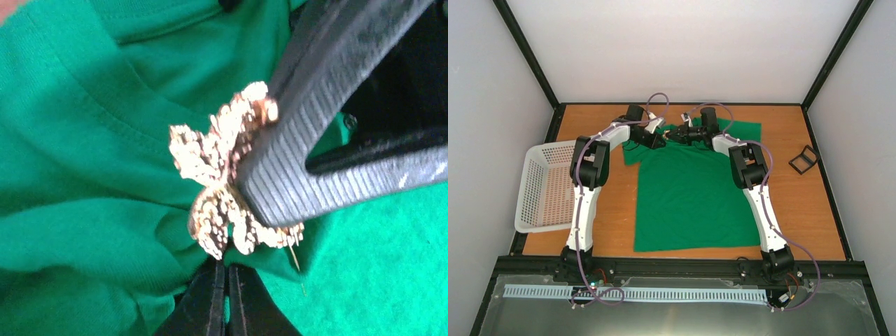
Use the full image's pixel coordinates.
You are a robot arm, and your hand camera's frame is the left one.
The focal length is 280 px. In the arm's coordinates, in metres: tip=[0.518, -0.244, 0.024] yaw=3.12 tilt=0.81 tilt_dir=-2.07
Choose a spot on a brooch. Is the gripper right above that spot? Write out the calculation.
Brooch: pixel (218, 182)
Going straight down, the gripper lands at: (217, 267)
Offset right in the image: about -0.019 m
Offset up in the image: about 0.023 m
Image right, in the arm's axes = (cos(yaw), sin(yaw)) = (cos(3.12), sin(3.12)) = (-1.000, 0.022)
Image up, in the arm's axes = (-sin(yaw), cos(yaw)) = (-0.022, -1.000)
Move = offset right * image right + offset up * image up = -0.019 * (-1.000, 0.022) + 0.023 * (-0.022, -1.000) = (0.018, -0.023) m
New position = tip + move = (0.518, -0.244) + (0.018, -0.023) = (0.536, -0.267) m
Length of the move = sqrt(0.018^2 + (-0.023)^2) = 0.029 m
Lined up (within 0.02 m)? 0.029 >= 0.02, so no
